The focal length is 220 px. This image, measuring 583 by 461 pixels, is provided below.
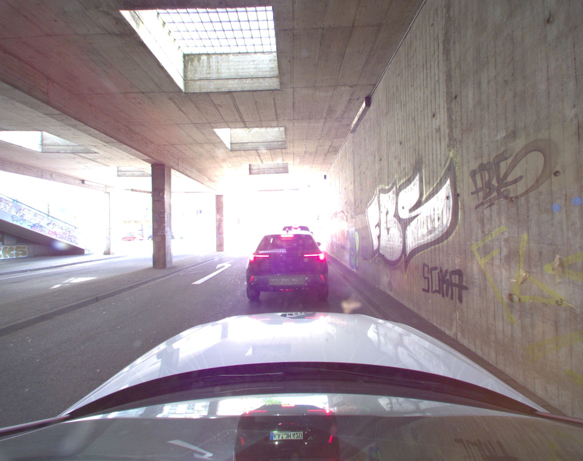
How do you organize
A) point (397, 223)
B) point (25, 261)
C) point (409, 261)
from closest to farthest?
point (409, 261) < point (397, 223) < point (25, 261)

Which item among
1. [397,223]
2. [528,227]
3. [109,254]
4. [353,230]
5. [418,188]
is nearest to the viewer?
[528,227]

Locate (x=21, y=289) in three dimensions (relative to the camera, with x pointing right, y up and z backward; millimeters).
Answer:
(-7862, -1695, -6266)

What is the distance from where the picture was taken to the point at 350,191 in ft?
25.5

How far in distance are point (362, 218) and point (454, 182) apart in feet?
12.2

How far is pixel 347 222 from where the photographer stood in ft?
27.7

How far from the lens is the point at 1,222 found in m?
11.6

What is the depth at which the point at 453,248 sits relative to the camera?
282 centimetres

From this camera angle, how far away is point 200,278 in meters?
7.09

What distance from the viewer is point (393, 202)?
454 cm

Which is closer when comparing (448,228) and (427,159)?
(448,228)

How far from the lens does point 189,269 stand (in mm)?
8756

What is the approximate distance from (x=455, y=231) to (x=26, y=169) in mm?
17626

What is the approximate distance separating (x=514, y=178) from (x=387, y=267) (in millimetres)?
3130

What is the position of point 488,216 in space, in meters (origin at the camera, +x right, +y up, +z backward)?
(2.04, 0.14, -2.31)

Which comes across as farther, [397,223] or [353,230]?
[353,230]

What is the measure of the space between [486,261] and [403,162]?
2.32 m

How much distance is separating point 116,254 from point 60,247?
3282 mm

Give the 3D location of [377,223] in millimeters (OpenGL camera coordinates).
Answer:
(2036, 137, -5414)

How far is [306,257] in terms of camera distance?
455 centimetres

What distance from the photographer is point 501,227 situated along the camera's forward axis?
7.15 ft

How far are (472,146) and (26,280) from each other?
1260cm

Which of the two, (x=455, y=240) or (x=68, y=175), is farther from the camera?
(x=68, y=175)
